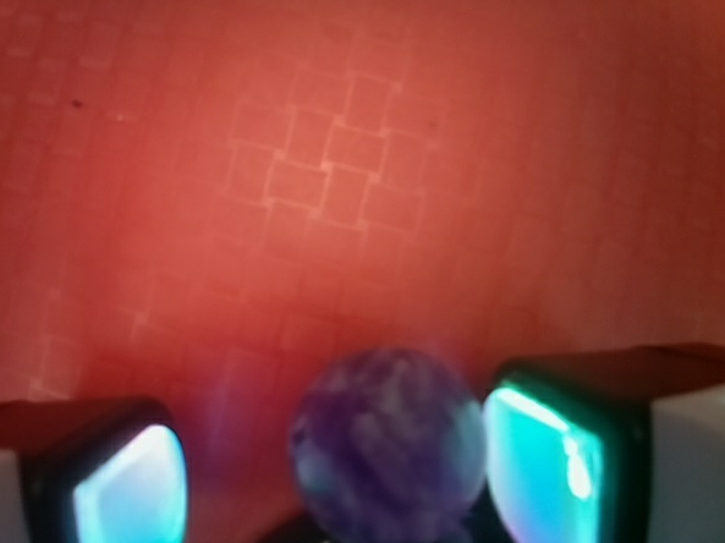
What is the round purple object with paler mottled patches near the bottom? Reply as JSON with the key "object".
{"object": "ball"}
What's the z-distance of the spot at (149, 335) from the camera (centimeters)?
6.5 cm
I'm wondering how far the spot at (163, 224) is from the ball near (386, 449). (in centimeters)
5.1 cm
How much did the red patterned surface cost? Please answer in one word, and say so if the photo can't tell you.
Unknown
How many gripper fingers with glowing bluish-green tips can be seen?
There are two gripper fingers with glowing tips.
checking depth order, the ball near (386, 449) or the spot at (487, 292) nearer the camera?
The ball near (386, 449)
